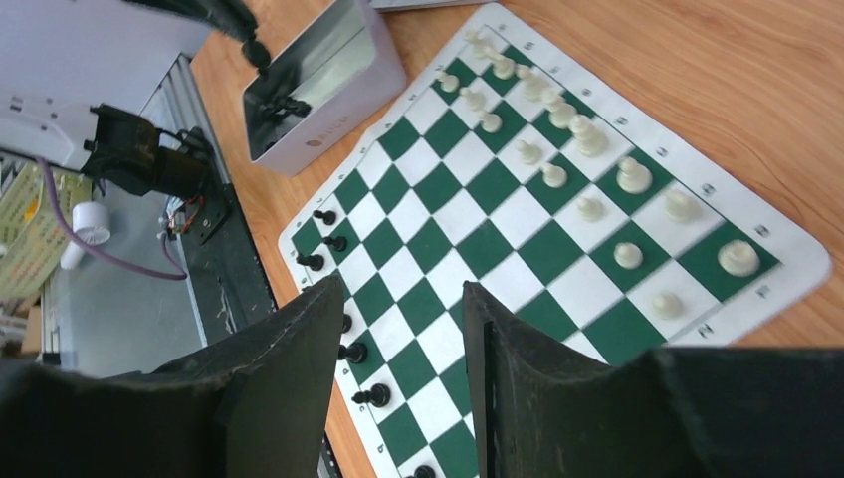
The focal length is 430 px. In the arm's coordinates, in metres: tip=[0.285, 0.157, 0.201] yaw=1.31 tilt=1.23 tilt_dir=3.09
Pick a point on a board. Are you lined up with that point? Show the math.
Board: pixel (452, 216)
Going straight down, the gripper lands at: (546, 328)
Gap right in the picture ~ -0.072 m
Gap up in the picture ~ 0.097 m
Picture right, in the arm's axes = (cos(yaw), sin(yaw)) = (cos(1.31), sin(1.31)) = (0.258, 0.966)
Picture up, in the arm's axes = (-sin(yaw), cos(yaw)) = (-0.966, 0.258)
Move = gap right * picture right + gap up * picture up = -0.072 * (0.258, 0.966) + 0.097 * (-0.966, 0.258) = (-0.112, -0.045) m
Target = tip + move = (0.285, 0.157) + (-0.112, -0.045) = (0.173, 0.112) m
Length of the move = sqrt((-0.112)**2 + (-0.045)**2) = 0.121 m
Lined up (within 0.02 m)? 0.121 >= 0.02, so no
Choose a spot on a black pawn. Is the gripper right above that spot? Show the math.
Black pawn: pixel (376, 397)
Going straight down, the gripper lands at: (546, 328)
Gap right in the picture ~ -0.146 m
Gap up in the picture ~ -0.050 m
Picture right, in the arm's axes = (cos(yaw), sin(yaw)) = (cos(1.31), sin(1.31)) = (0.258, 0.966)
Picture up, in the arm's axes = (-sin(yaw), cos(yaw)) = (-0.966, 0.258)
Move = gap right * picture right + gap up * picture up = -0.146 * (0.258, 0.966) + (-0.050) * (-0.966, 0.258) = (0.011, -0.154) m
Target = tip + move = (0.285, 0.157) + (0.011, -0.154) = (0.296, 0.003) m
Length of the move = sqrt(0.011**2 + (-0.154)**2) = 0.154 m
Lined up (within 0.02 m)? 0.154 >= 0.02, so no
